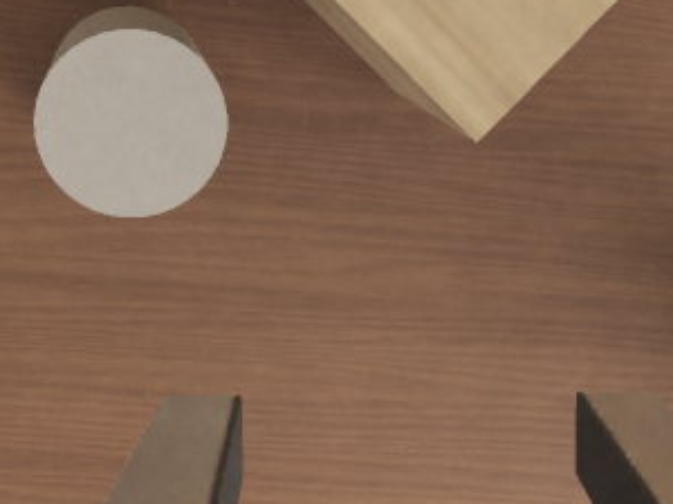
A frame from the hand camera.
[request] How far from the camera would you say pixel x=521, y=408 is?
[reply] 403 mm
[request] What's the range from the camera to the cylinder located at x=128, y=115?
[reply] 280 mm
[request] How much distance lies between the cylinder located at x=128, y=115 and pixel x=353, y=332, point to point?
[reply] 132 mm
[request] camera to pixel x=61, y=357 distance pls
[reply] 369 mm
